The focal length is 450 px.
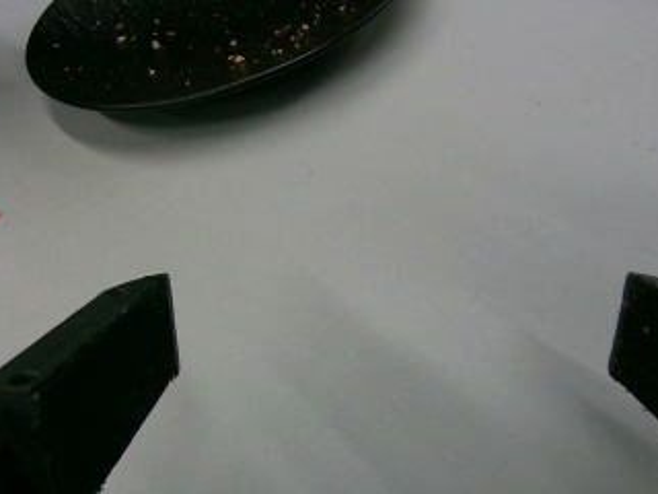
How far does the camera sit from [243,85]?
17.1 centimetres

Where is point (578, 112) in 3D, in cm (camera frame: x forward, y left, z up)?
(15.6, -9.0, 4.9)

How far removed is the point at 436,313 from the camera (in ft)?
0.41

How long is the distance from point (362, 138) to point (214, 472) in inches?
4.82

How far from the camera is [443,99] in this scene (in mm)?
175

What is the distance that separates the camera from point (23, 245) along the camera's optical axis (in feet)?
0.59

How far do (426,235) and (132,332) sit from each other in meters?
0.09

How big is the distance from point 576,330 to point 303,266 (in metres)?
0.08

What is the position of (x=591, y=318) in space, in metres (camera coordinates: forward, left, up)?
(0.114, -0.069, -0.019)

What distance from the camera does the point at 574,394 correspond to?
0.10m

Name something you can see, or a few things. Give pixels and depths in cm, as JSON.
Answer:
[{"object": "white counter", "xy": [410, 206], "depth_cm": 14.9}]

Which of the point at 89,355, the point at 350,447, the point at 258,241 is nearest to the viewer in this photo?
the point at 89,355

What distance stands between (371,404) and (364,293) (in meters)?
0.03

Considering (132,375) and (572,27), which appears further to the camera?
(572,27)

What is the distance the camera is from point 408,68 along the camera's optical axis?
0.630ft

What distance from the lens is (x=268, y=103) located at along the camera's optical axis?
20.0cm

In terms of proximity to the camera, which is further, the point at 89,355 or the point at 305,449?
the point at 305,449

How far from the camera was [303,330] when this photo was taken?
132mm
